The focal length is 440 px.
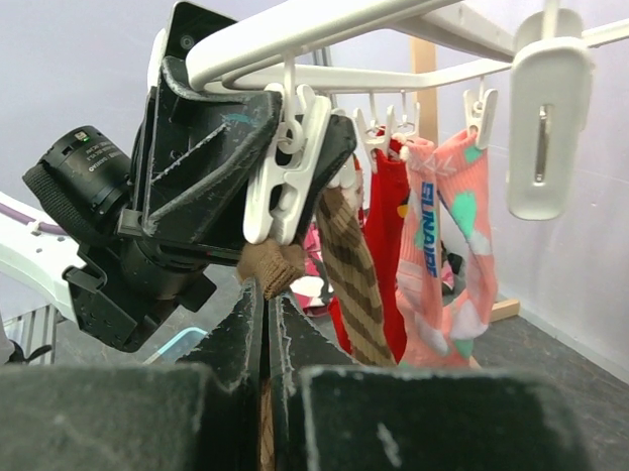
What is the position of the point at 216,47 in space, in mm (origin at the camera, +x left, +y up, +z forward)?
(36, 68, 155)

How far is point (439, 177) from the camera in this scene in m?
0.408

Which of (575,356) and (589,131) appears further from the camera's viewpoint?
(575,356)

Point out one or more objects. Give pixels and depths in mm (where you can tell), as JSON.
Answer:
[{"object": "dangling white peg", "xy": [283, 200], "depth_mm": 150}, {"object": "brown striped sock", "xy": [351, 276], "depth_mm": 233}, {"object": "white hanger", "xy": [331, 17]}]

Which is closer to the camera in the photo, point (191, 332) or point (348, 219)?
point (348, 219)

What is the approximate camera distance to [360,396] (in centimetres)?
3.3

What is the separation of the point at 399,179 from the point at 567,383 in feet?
1.296

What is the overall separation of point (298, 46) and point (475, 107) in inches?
12.35

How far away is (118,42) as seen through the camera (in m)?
0.781

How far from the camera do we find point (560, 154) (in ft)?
0.380

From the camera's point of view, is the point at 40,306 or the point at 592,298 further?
the point at 40,306

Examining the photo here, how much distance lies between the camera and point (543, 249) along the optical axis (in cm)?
65.1

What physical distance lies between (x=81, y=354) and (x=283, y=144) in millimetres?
780

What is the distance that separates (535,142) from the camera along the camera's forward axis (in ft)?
0.380

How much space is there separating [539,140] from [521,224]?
1.993 feet

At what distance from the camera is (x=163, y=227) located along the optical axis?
175mm

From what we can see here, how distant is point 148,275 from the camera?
27.5 centimetres

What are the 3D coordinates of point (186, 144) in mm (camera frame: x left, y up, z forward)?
(59, 42, 196)
